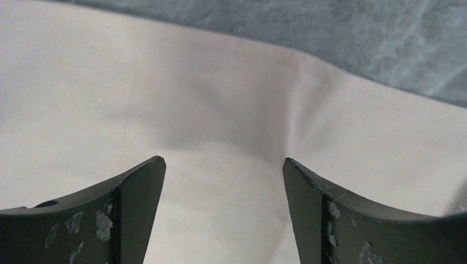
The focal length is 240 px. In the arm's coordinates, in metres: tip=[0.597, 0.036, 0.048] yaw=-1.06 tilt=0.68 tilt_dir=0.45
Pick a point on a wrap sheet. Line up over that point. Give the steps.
Wrap sheet: pixel (127, 89)
Going straight down, the gripper lands at: (223, 149)
Error right in the picture ≈ -0.065 m
Error up in the picture ≈ 0.043 m
Picture right, in the arm's axes = (cos(yaw), sin(yaw)) = (cos(-1.06), sin(-1.06)) = (0.489, -0.872)
Picture up, in the arm's axes = (-sin(yaw), cos(yaw)) = (0.872, 0.489)
Move = error right × picture right + error up × picture up = -0.065 × (0.489, -0.872) + 0.043 × (0.872, 0.489) = (0.006, 0.078) m
Goal = tip + move = (0.597, 0.036) + (0.006, 0.078) = (0.603, 0.114) m
Distance to move = √(0.006² + 0.078²) = 0.078 m
Lined up before the move (within 0.02 m)? 0.078 ≥ 0.02, so no
